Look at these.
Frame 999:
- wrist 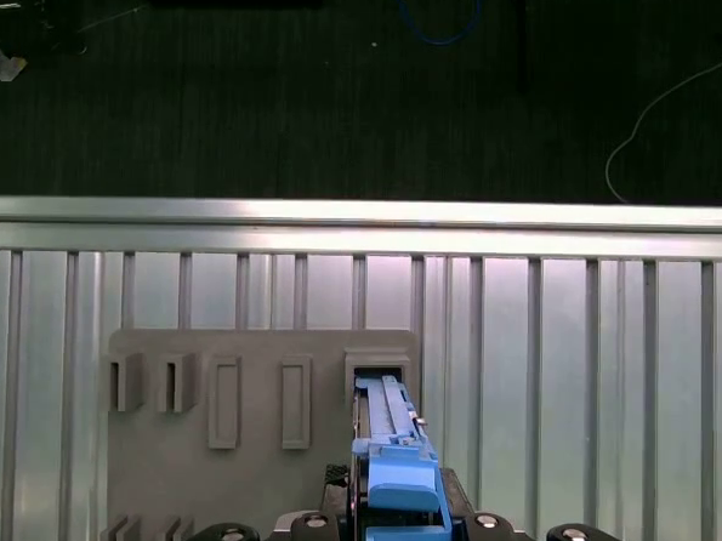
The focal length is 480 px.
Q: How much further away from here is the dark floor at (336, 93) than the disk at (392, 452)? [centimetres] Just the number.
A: 103.7
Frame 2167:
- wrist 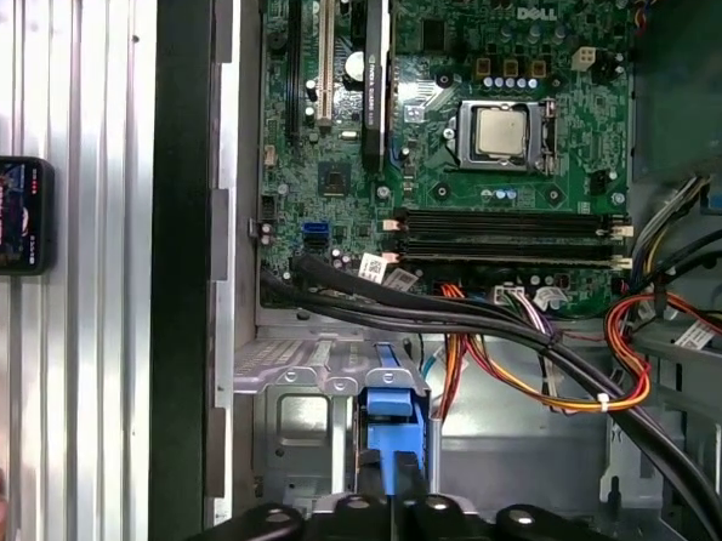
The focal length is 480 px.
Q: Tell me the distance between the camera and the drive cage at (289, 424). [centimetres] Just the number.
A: 32.8
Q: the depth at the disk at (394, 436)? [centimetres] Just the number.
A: 17.6
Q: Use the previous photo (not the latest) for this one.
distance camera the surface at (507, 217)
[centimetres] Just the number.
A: 32.8
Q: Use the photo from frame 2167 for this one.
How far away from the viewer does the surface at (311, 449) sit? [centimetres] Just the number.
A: 32.8
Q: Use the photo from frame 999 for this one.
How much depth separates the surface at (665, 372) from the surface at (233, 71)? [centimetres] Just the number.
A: 84.9
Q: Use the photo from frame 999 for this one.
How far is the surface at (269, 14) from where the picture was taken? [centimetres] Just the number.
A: 117.9
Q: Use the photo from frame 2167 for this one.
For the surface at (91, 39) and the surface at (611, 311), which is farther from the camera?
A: surface at (91, 39)
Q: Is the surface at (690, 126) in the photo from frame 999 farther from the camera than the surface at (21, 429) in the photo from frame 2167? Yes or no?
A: yes
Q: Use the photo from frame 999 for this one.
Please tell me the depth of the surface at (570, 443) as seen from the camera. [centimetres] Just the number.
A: 32.2
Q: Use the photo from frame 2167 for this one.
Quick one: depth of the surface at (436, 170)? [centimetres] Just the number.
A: 31.9
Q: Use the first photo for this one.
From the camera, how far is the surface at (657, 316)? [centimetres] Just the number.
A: 32.6
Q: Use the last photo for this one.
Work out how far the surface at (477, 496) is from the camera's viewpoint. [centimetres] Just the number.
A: 33.1
